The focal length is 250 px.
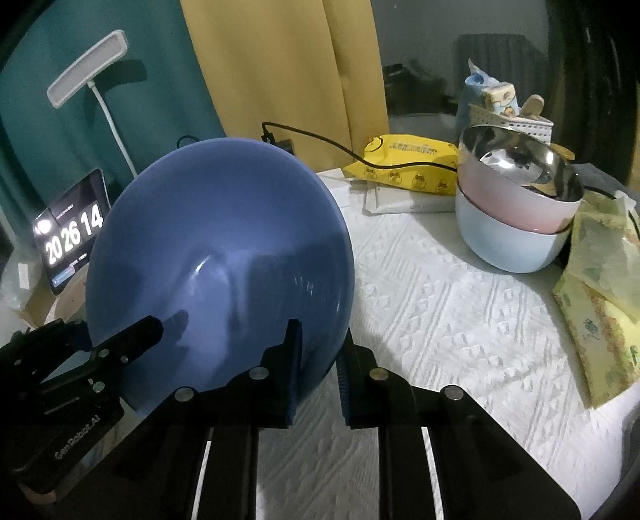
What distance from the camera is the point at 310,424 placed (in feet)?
0.450

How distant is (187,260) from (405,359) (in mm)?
180

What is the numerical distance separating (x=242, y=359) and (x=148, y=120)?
0.369 meters

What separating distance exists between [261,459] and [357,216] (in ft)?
0.866

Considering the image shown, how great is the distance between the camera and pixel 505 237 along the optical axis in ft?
0.461

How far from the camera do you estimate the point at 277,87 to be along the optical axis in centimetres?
24.8

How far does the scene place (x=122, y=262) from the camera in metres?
0.135

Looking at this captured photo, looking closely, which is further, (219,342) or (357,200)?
(357,200)

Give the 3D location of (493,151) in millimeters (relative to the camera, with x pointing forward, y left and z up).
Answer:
(163, -158, 98)

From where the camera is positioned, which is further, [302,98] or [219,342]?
[302,98]

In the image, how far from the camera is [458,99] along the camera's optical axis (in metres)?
0.439

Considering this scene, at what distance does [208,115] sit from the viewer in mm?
312

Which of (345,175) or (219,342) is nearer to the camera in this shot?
(219,342)

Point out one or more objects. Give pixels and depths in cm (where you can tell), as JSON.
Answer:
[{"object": "clock tablet", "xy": [73, 236]}, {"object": "yellow packet", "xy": [412, 159], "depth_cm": 24.9}]

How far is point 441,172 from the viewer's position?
0.769 ft

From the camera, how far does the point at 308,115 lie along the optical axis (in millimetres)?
282

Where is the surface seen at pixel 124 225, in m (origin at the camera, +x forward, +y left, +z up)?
(0.132, 0.134, 0.024)

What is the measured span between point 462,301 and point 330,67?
0.957 ft
